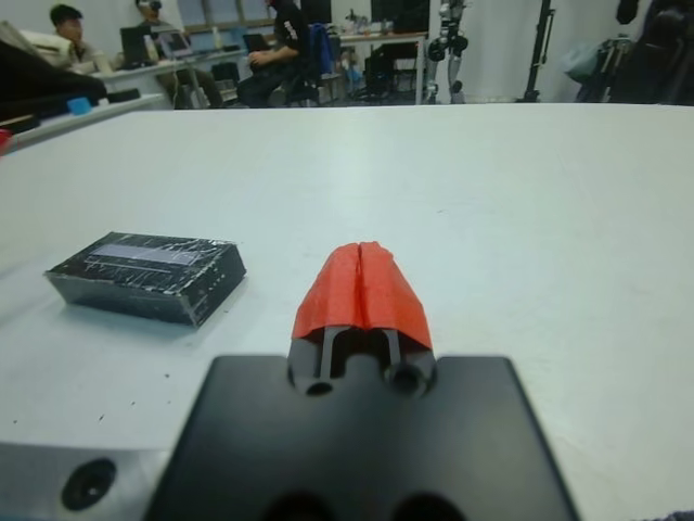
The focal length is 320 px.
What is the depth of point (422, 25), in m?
2.315
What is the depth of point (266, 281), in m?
0.216
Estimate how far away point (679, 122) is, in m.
0.419
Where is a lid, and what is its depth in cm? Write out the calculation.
Location: (145, 272)
Edges: (47, 270), (236, 286)
Apparent size = √((236 − 47)² + (286 − 270)²) = 190 px
Physical size ≈ 12.4 cm
Distance = focal length × physical size / apparent size = 320 × 12.4 / 190 = 20.9 cm
